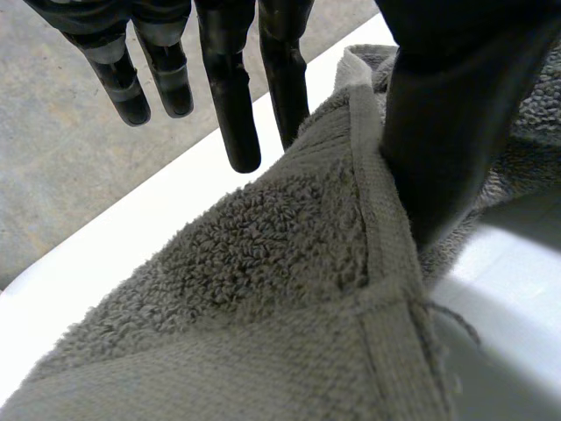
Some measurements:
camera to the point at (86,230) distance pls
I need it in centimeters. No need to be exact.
It's 56 cm away.
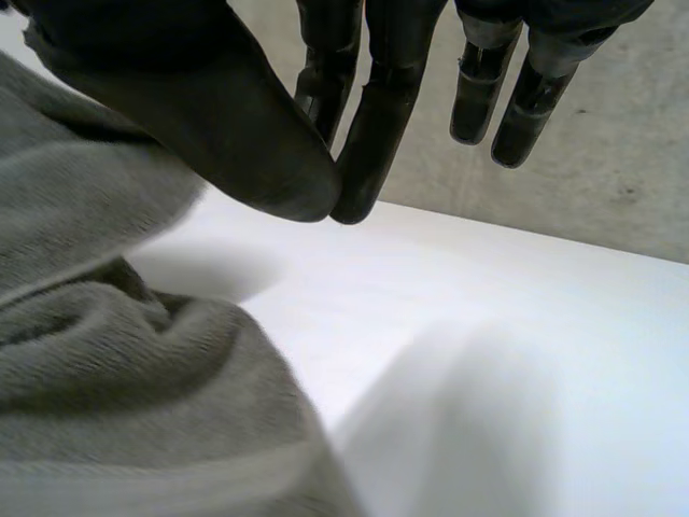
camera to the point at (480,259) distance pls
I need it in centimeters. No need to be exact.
It's 50 cm away.
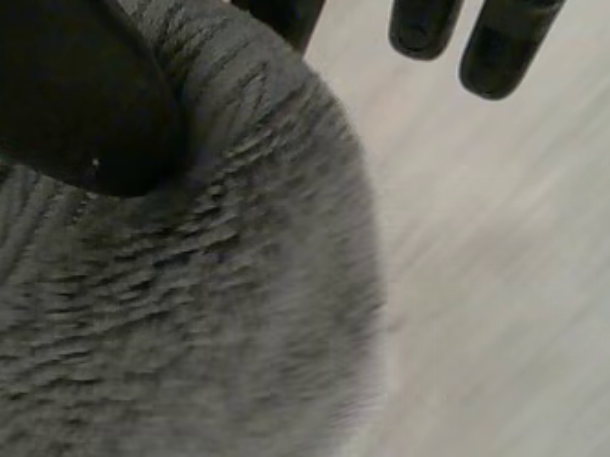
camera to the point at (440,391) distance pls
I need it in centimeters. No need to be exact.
It's 59 cm away.
